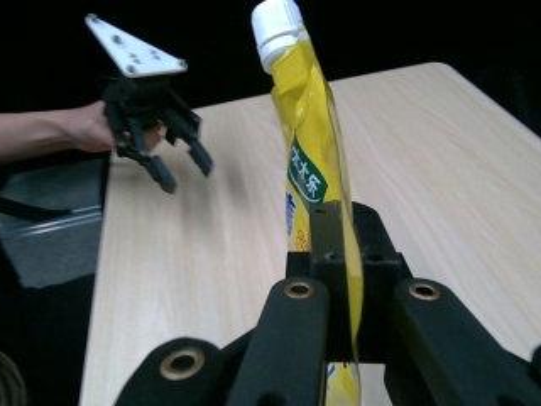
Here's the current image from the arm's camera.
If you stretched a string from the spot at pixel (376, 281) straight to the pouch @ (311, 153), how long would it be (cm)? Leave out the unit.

5.2

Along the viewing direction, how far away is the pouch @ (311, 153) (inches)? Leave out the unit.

4.5

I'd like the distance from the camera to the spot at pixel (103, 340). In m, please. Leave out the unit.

0.365

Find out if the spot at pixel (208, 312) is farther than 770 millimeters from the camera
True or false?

false

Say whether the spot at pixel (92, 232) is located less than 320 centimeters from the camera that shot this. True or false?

true

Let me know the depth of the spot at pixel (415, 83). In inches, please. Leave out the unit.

23.8

